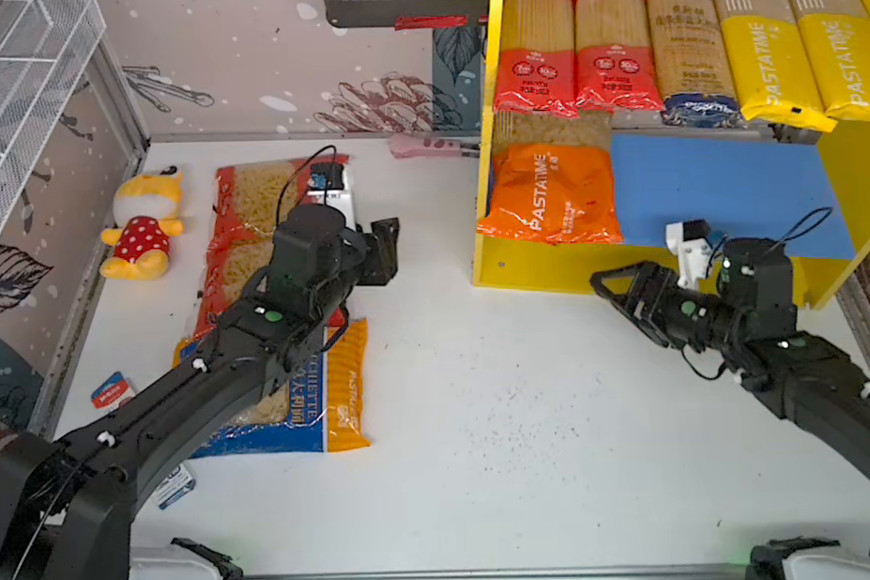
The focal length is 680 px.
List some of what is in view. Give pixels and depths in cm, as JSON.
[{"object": "dark blue spaghetti bag", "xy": [694, 67], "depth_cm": 69.6}, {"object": "yellow plush toy red dress", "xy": [146, 206], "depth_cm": 106.5}]
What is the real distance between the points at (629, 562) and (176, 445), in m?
0.568
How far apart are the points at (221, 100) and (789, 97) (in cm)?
91.8
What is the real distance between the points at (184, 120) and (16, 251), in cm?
39.6
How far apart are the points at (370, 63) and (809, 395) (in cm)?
82.5
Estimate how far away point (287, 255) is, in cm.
63.6
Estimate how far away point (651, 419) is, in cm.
90.8
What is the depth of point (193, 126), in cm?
126.7
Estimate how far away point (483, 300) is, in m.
1.038
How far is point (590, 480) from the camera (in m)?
0.855
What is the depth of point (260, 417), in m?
0.870
